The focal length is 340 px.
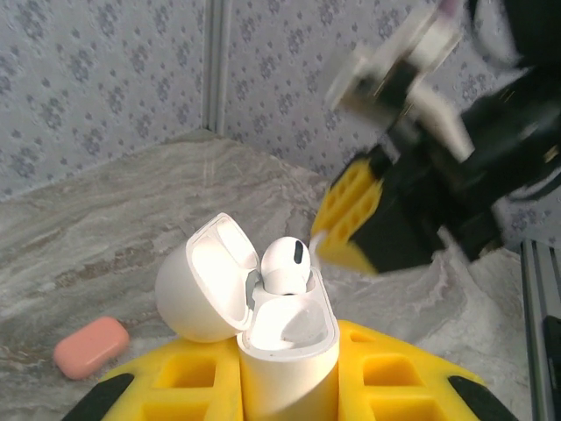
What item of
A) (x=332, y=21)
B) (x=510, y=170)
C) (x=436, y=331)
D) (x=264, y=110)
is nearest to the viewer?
(x=510, y=170)

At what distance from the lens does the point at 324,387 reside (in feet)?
0.202

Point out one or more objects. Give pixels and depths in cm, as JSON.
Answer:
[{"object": "open white charging case", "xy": [282, 329], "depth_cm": 6.8}, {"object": "closed pink case", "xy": [90, 346], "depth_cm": 31.6}]

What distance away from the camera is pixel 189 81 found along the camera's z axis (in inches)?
30.59

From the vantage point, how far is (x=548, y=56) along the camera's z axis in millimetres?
155

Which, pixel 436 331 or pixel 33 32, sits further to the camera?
pixel 33 32

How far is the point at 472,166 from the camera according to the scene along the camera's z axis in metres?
0.168

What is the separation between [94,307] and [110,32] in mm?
453

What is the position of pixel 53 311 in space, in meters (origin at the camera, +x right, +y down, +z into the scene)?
(-0.239, 0.107, 0.361)

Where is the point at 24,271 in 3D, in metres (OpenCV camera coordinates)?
(-0.297, 0.071, 0.396)

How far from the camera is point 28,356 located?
318 mm

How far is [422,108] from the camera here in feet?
0.581

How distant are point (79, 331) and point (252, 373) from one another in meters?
0.334

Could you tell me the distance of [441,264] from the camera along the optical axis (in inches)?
21.21

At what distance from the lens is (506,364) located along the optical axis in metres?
0.398

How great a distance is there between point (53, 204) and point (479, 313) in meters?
0.625

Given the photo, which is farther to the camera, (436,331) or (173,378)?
(436,331)

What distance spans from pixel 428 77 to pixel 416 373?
2.181 feet
